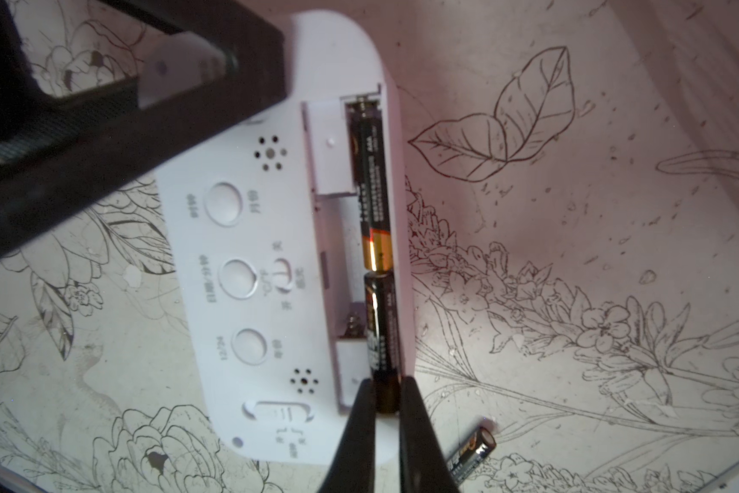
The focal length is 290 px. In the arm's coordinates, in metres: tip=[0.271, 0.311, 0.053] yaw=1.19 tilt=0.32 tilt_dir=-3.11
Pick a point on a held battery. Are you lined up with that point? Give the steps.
Held battery: at (383, 335)
Where the gripper would land: (401, 325)
Offset right in the picture ≈ -0.002 m
Offset up in the picture ≈ 0.019 m, after correcting for the viewing angle (in raw pixels, the point is below the landing spot)
Picture right, in the arm's axes = (cos(yaw), sin(yaw)) = (cos(1.19), sin(1.19)) = (0.372, 0.928)
Picture up, in the arm's axes = (-sin(yaw), cos(yaw)) = (-0.928, 0.372)
Move = offset right · picture right + offset up · picture up = -0.002 · (0.372, 0.928) + 0.019 · (-0.928, 0.372) = (-0.018, 0.005) m
New position = tip + move = (0.271, 0.311) + (-0.018, 0.005) = (0.253, 0.316) m
Distance to move = √((-0.018)² + 0.005²) = 0.019 m
Lined up (within 0.02 m)? 0.019 < 0.02, so yes
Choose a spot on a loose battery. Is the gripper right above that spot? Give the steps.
Loose battery: at (470, 452)
Where the gripper would land: (401, 325)
Offset right in the picture ≈ 0.035 m
Offset up in the picture ≈ -0.057 m
Picture right, in the arm's axes = (cos(yaw), sin(yaw)) = (cos(1.19), sin(1.19)) = (0.372, 0.928)
Picture up, in the arm's axes = (-sin(yaw), cos(yaw)) = (-0.928, 0.372)
Move = offset right · picture right + offset up · picture up = 0.035 · (0.372, 0.928) + (-0.057) · (-0.928, 0.372) = (0.066, 0.011) m
New position = tip + move = (0.271, 0.311) + (0.066, 0.011) = (0.337, 0.322) m
Distance to move = √(0.066² + 0.011²) = 0.067 m
Lined up (within 0.02 m)? 0.067 ≥ 0.02, so no
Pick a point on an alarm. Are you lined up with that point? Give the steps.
Alarm: at (250, 246)
Where the gripper would land: (401, 325)
Offset right in the picture ≈ -0.043 m
Offset up in the picture ≈ 0.046 m
Picture right, in the arm's axes = (cos(yaw), sin(yaw)) = (cos(1.19), sin(1.19)) = (0.372, 0.928)
Picture up, in the arm's axes = (-sin(yaw), cos(yaw)) = (-0.928, 0.372)
Move = offset right · picture right + offset up · picture up = -0.043 · (0.372, 0.928) + 0.046 · (-0.928, 0.372) = (-0.059, -0.023) m
New position = tip + move = (0.271, 0.311) + (-0.059, -0.023) = (0.212, 0.288) m
Distance to move = √((-0.059)² + (-0.023)²) = 0.063 m
Lined up (within 0.02 m)? 0.063 ≥ 0.02, so no
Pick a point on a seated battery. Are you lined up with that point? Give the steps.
Seated battery: at (373, 180)
Where the gripper would land: (401, 325)
Offset right in the picture ≈ -0.004 m
Offset up in the picture ≈ 0.065 m
Picture right, in the arm's axes = (cos(yaw), sin(yaw)) = (cos(1.19), sin(1.19)) = (0.372, 0.928)
Picture up, in the arm's axes = (-sin(yaw), cos(yaw)) = (-0.928, 0.372)
Move = offset right · picture right + offset up · picture up = -0.004 · (0.372, 0.928) + 0.065 · (-0.928, 0.372) = (-0.062, 0.020) m
New position = tip + move = (0.271, 0.311) + (-0.062, 0.020) = (0.209, 0.331) m
Distance to move = √((-0.062)² + 0.020²) = 0.065 m
Lined up (within 0.02 m)? 0.065 ≥ 0.02, so no
